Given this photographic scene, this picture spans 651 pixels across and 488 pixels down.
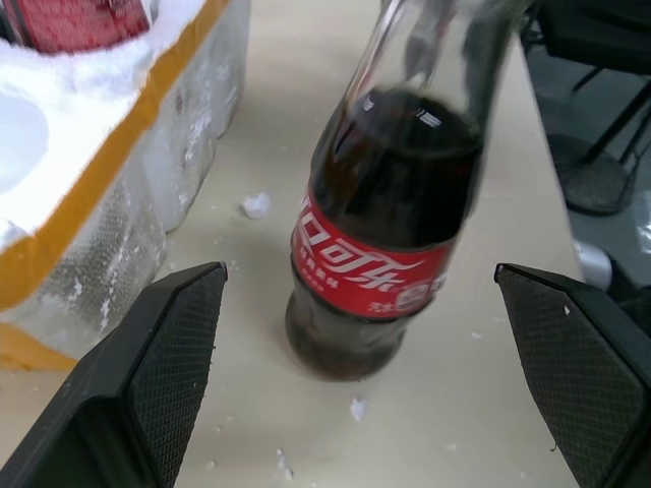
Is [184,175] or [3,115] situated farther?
[184,175]

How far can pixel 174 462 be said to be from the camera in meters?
0.069

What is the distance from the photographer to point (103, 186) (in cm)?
13.5

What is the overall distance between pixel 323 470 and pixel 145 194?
0.463 ft

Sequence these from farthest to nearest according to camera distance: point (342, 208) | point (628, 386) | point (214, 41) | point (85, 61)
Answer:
point (214, 41) > point (85, 61) > point (342, 208) > point (628, 386)

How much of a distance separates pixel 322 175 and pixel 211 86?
14.2 centimetres

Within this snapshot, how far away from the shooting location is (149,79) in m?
0.150

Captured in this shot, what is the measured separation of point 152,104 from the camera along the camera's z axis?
6.12 inches

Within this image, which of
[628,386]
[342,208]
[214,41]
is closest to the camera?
[628,386]

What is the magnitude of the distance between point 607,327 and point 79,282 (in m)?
0.153

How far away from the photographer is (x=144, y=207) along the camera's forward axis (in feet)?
0.586

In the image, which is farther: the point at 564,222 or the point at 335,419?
the point at 564,222

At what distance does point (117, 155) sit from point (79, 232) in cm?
3.0

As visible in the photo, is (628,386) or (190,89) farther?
(190,89)

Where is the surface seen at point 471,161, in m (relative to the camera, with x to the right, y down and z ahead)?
(0.037, -0.021, 0.102)

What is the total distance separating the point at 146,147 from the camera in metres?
0.160

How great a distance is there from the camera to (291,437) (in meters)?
0.173

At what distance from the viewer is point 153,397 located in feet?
0.207

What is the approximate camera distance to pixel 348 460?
0.560 ft

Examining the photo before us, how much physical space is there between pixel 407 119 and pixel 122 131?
102 millimetres

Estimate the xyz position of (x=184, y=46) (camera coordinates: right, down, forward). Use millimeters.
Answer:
(-62, -88, 175)

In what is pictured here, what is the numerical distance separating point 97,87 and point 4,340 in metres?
0.093

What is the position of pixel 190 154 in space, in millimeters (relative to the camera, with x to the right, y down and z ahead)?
(-72, -49, 215)
